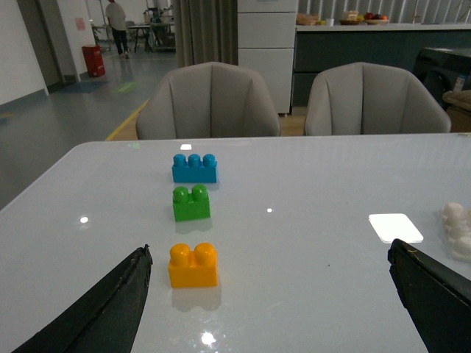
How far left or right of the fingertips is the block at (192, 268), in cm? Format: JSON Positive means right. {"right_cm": -6.4}
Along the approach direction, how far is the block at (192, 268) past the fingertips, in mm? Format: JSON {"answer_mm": 194}
